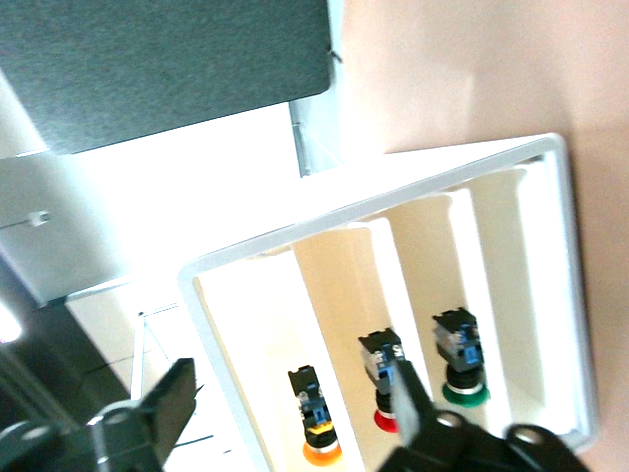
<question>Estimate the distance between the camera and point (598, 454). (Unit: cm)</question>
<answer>35.2 centimeters.</answer>
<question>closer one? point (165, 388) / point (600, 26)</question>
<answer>Point (165, 388).</answer>
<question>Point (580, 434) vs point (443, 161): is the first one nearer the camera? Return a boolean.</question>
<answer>False</answer>
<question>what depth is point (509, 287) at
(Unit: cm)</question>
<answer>34.9 centimeters.</answer>
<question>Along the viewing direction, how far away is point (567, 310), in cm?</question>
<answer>31.4 centimeters.</answer>
